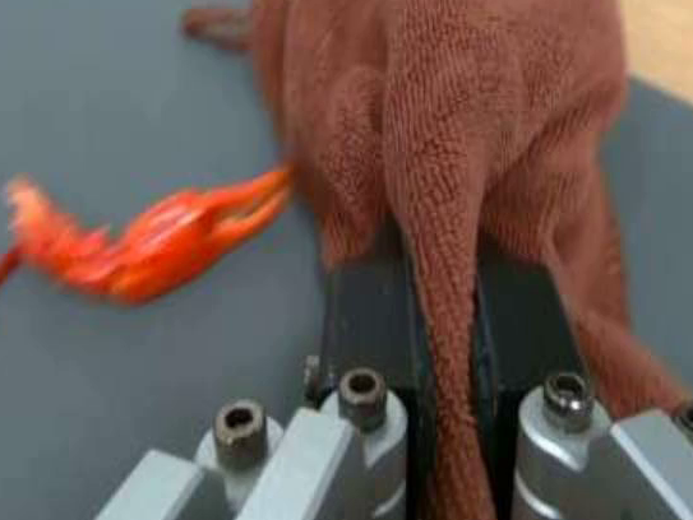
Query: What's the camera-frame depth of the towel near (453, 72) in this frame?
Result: It's roughly 0.131 metres from the lens.
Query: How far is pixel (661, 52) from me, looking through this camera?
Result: About 0.228 metres from the camera.
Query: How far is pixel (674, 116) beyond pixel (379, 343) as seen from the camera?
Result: Something like 0.102 metres.
